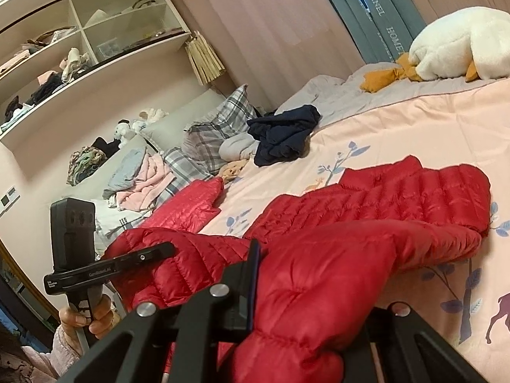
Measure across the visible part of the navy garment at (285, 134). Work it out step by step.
Actual size ≈ 19.5 cm
Opposite edges: (280, 113), (293, 160)
Size in the image = √((293 - 280)² + (160 - 113)²) = 49 px
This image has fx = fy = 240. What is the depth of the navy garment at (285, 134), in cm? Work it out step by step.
Distance from the camera = focal length · actual size / size in the image = 240 · 19.5 / 49 = 95.5 cm
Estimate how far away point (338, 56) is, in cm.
130.4
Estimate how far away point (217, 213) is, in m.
0.856
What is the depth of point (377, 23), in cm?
103.9
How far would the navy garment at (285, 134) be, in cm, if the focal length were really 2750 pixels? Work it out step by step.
Distance from the camera = focal length · actual size / size in the image = 2750 · 19.5 / 49 = 1094.4 cm
